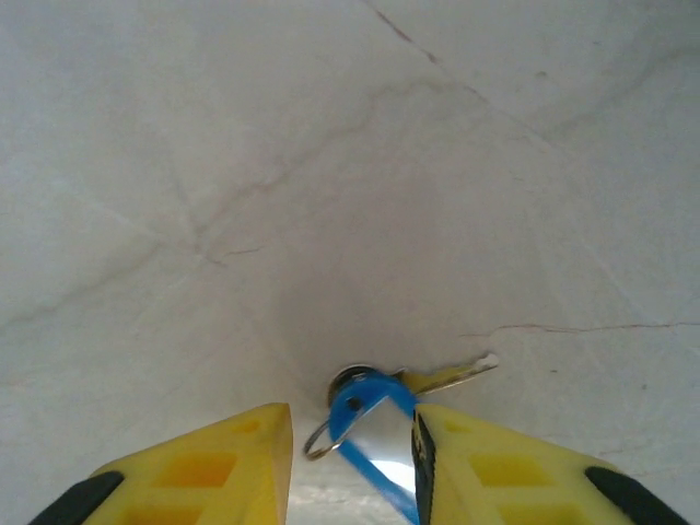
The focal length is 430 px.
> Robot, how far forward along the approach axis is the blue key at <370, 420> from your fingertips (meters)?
0.009
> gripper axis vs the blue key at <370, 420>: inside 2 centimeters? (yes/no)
Yes.
